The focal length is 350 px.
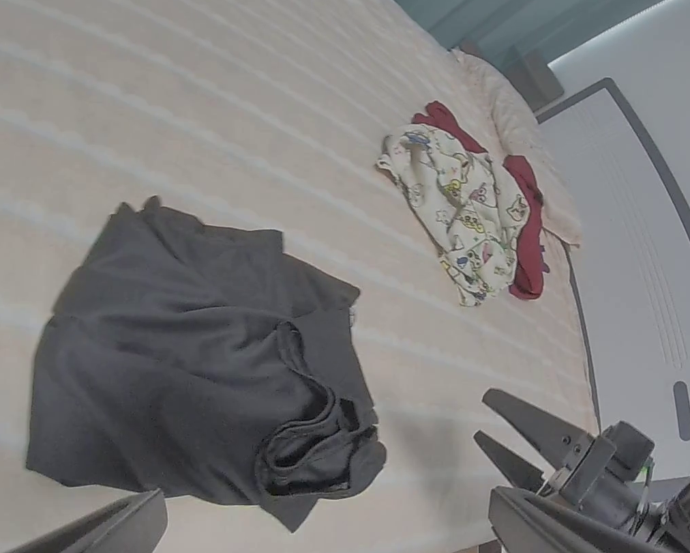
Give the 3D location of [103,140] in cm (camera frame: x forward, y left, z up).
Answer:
(26.9, 21.1, 12.8)

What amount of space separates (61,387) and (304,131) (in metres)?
0.397

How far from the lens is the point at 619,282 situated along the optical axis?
0.948 m

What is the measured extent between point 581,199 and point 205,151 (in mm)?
1276

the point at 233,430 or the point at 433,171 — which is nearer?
the point at 233,430

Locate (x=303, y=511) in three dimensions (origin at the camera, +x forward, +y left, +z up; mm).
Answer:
(251, 33, -192)

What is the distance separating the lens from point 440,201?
536 millimetres

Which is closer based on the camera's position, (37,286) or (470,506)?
(37,286)

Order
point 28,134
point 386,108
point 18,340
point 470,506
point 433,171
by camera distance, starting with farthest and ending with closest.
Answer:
point 386,108 > point 433,171 > point 470,506 > point 28,134 > point 18,340

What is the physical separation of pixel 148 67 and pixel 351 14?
24.06 inches

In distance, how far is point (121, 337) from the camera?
19.9 centimetres

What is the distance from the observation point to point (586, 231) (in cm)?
108.7

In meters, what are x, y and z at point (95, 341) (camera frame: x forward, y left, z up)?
(0.184, 0.153, -0.036)

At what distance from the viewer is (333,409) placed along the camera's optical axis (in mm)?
293

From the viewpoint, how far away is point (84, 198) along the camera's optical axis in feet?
0.794

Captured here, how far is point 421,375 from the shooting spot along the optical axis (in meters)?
0.428

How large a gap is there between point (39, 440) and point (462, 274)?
546 mm

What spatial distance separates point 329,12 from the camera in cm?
67.2

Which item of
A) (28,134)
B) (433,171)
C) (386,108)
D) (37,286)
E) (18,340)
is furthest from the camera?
(386,108)

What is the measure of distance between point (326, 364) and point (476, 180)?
1.436 ft

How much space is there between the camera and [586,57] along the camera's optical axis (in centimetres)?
131.6

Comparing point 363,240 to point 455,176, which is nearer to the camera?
point 363,240

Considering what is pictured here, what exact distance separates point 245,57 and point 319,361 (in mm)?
409
